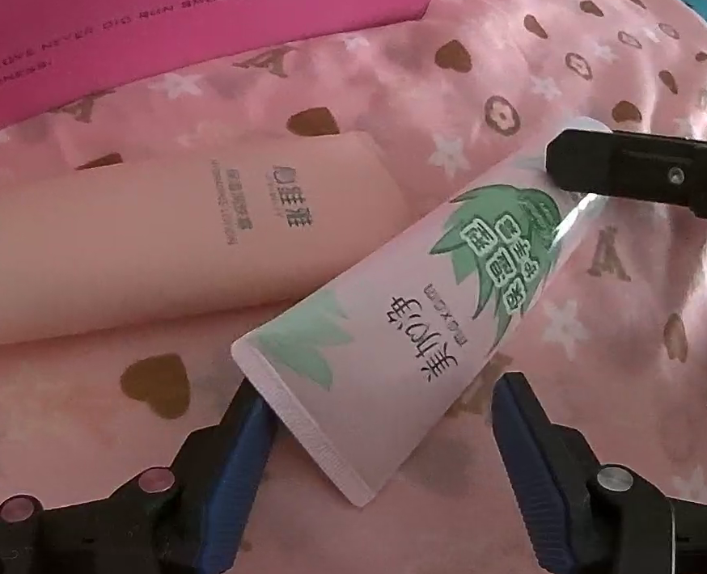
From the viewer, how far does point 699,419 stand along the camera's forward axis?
141 mm

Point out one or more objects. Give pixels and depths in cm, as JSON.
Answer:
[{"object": "green tube", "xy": [433, 310], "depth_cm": 12.0}, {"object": "box", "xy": [125, 11], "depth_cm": 14.4}]

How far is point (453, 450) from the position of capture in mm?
129

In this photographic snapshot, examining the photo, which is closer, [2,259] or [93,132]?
[2,259]

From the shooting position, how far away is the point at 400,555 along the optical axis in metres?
0.114

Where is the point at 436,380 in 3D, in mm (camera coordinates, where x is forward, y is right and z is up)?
(119, 20, -23)

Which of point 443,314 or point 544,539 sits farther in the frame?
point 443,314

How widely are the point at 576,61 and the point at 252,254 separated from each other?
209 mm

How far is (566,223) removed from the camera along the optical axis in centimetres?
14.3

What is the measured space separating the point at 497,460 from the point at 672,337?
0.282 feet

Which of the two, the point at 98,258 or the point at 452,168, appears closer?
the point at 98,258

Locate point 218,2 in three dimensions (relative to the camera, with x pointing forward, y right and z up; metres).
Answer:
(0.161, -0.053, 0.106)

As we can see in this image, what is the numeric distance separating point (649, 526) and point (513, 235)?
0.291 ft

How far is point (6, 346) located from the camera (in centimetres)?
12.0

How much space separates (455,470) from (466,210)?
2.79 inches

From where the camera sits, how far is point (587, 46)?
0.790ft

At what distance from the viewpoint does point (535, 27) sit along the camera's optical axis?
236mm

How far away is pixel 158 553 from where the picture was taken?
0.213 feet
